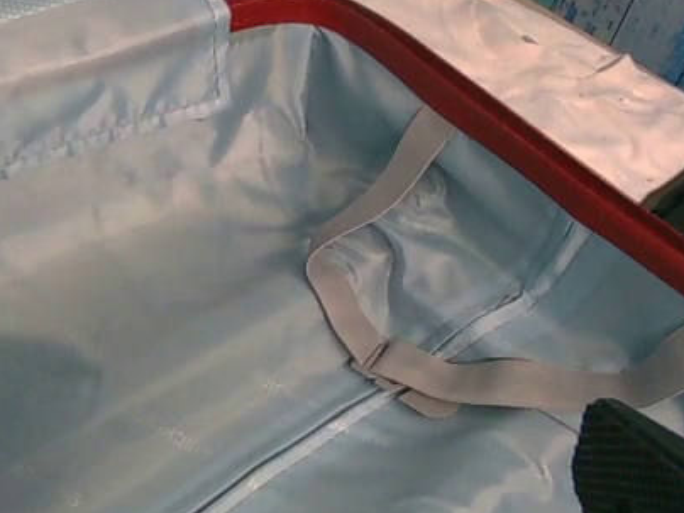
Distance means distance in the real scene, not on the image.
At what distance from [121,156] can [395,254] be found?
17.3 centimetres

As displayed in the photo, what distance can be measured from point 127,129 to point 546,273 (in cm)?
24.8

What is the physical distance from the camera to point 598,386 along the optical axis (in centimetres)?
34.1

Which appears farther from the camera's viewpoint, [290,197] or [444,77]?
[290,197]

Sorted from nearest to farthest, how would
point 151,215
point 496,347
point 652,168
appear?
1. point 496,347
2. point 151,215
3. point 652,168

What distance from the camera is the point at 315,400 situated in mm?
352

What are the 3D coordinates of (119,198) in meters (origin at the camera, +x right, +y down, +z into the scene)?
(-0.137, -0.035, 0.393)

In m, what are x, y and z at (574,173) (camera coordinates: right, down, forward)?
(0.112, -0.041, 0.331)

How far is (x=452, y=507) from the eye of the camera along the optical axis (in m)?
0.314

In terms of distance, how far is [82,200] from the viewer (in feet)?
1.240

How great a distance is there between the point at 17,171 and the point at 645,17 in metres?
0.635

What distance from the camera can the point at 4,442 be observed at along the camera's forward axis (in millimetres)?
300

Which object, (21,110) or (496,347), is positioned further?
(496,347)

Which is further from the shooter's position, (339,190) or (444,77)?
(339,190)

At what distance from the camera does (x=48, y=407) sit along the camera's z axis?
0.316 metres

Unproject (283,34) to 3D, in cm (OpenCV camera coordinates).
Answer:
(-3.7, -14.0, 40.8)

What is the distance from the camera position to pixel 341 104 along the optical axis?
42.7 cm

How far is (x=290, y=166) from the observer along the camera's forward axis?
455 mm

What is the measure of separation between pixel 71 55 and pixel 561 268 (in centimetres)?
27.9

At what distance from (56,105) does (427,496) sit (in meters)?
0.271

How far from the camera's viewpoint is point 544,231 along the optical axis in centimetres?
35.5

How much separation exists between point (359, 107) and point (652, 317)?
7.87 inches

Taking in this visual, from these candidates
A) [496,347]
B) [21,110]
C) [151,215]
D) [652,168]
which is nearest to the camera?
[21,110]
